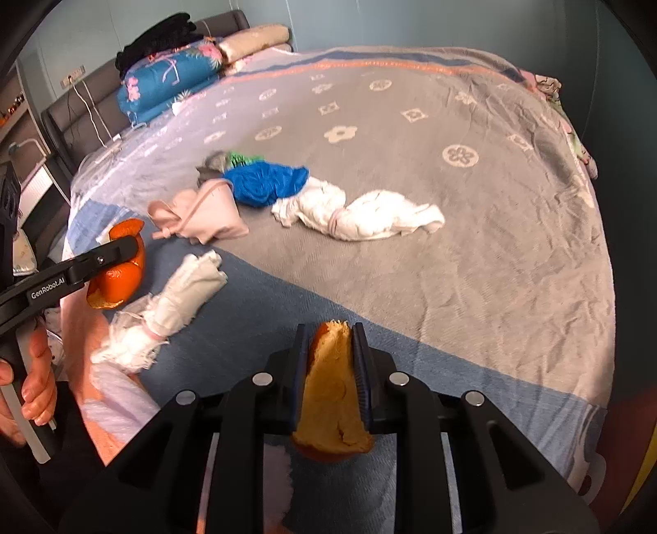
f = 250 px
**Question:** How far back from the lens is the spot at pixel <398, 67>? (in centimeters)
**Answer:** Somewhere near 44.8 centimeters.

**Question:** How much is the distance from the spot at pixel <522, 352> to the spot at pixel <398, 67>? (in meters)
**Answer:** Around 0.626 meters.

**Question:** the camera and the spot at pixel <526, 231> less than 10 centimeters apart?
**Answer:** nope

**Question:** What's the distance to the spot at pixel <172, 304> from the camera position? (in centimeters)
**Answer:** Its depth is about 14.2 centimeters.

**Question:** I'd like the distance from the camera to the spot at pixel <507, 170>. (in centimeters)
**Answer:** It's roughly 21.0 centimeters from the lens.

